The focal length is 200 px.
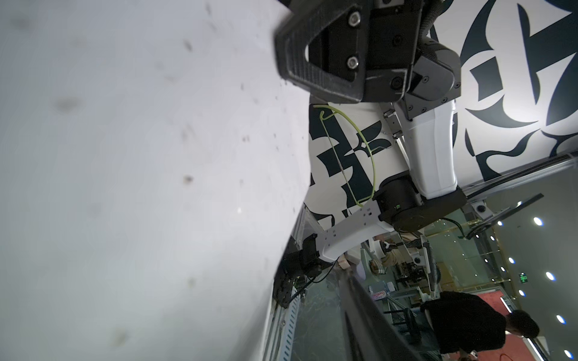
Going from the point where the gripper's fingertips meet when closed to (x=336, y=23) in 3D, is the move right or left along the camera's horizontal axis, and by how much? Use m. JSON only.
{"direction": "right", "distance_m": 0.024}

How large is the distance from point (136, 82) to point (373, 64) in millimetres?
135

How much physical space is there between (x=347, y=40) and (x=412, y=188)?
34.1 centimetres

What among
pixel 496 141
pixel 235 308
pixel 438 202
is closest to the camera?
pixel 235 308

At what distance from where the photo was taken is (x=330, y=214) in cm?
89.2

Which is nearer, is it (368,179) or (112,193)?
(112,193)

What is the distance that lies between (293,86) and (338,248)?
0.455 m

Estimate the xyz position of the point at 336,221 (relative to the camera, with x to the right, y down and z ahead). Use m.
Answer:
(0.192, 0.203, 0.909)

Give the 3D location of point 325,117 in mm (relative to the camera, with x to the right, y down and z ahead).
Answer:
(109, -182, 698)

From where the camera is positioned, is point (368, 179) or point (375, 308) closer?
point (375, 308)

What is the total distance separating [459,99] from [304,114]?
72.5 centimetres

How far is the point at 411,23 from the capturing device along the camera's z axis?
4.83 inches

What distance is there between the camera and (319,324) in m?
0.633

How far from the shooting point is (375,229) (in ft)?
1.384

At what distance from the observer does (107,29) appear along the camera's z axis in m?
0.032

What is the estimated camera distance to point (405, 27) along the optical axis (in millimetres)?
124

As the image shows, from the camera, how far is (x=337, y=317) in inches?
29.19

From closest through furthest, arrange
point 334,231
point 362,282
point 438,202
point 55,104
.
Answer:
point 55,104 < point 438,202 < point 334,231 < point 362,282

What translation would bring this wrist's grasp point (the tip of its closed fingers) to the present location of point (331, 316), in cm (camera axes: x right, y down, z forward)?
(13.0, 42.2, 61.3)

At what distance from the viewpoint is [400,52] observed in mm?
126

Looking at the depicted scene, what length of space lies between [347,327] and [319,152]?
0.696 metres

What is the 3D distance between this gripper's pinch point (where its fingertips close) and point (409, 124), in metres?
0.251

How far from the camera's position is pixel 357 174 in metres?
0.777

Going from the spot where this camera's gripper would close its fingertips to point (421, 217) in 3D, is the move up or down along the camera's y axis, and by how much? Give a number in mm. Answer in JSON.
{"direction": "down", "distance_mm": 26}

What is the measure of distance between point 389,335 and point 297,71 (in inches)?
3.69

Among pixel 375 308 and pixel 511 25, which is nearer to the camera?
pixel 375 308

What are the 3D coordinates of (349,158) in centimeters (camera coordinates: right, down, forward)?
(20.8, -5.4, 75.2)
